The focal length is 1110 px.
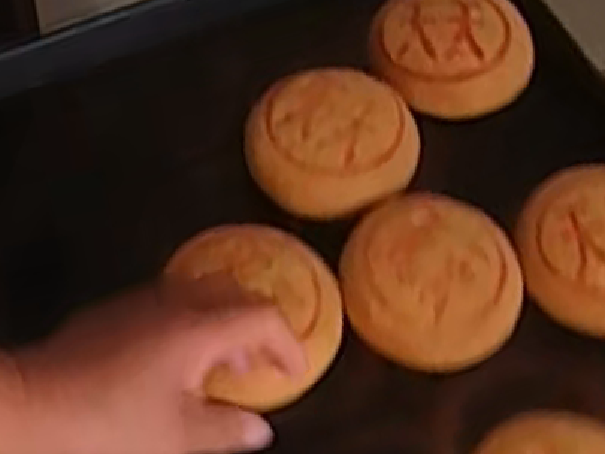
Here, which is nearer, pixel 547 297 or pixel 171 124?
pixel 547 297

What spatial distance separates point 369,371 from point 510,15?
9.75 inches

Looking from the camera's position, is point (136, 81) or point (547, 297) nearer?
point (547, 297)

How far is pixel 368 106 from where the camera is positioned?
2.157ft

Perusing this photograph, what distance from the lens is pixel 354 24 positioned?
0.736m

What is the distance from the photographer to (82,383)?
437mm

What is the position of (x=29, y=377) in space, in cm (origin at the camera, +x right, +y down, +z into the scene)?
(-10.8, 5.9, 43.6)

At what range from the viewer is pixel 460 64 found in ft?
2.218

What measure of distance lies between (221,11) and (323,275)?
0.219 m

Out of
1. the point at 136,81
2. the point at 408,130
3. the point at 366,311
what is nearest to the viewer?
the point at 366,311

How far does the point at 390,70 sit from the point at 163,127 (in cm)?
16.5

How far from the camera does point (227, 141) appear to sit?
75.8 centimetres

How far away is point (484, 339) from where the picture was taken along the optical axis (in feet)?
1.943

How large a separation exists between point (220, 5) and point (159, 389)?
0.350m

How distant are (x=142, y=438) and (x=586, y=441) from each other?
23.1cm

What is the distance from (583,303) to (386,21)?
0.704 ft

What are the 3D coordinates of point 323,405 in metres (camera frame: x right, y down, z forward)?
(0.011, 0.097, 0.603)

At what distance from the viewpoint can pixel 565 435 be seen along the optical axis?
551 mm

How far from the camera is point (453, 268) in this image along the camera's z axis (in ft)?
1.974

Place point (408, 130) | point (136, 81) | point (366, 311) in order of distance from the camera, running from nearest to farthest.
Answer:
point (366, 311) → point (408, 130) → point (136, 81)

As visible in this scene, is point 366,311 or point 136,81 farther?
point 136,81

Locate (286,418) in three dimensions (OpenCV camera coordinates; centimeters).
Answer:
(-0.9, 10.4, 60.1)

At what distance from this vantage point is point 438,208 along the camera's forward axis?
62.5 centimetres
